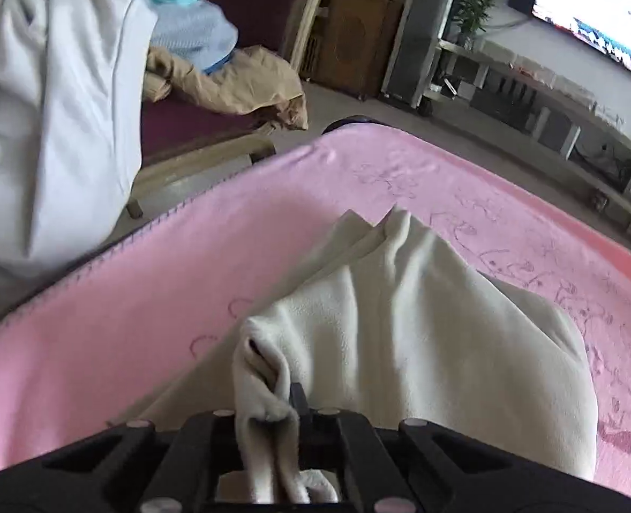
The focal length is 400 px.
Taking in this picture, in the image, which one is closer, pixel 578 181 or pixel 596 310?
pixel 596 310

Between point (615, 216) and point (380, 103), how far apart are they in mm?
1531

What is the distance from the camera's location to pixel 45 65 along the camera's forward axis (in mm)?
185

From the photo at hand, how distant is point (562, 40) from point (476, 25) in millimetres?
498

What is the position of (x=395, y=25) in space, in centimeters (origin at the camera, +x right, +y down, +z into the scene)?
(46.6, -129.0, 192.2)

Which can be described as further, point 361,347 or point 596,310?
point 596,310

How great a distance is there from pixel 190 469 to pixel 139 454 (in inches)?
0.58

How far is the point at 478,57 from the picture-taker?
1821 mm

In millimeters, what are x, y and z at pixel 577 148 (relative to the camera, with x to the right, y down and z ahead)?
(1485, -646, 1840)

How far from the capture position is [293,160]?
40.1cm

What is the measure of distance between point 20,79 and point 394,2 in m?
2.15

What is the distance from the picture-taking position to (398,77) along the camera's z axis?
2.09m

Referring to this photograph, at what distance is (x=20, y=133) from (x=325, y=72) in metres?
2.18

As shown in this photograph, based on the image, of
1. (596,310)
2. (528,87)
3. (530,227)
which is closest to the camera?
(596,310)

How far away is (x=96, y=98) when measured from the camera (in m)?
0.21

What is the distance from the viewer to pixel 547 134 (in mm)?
1785

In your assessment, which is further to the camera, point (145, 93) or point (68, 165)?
point (145, 93)

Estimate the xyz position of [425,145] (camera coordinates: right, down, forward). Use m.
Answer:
(0.153, -0.155, 0.525)

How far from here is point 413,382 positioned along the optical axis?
0.17 meters

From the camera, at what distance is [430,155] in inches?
20.10

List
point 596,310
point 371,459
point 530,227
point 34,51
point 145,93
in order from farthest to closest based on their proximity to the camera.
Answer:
point 530,227 → point 596,310 → point 145,93 → point 34,51 → point 371,459

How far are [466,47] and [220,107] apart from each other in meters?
2.06

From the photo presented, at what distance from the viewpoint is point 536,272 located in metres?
0.35
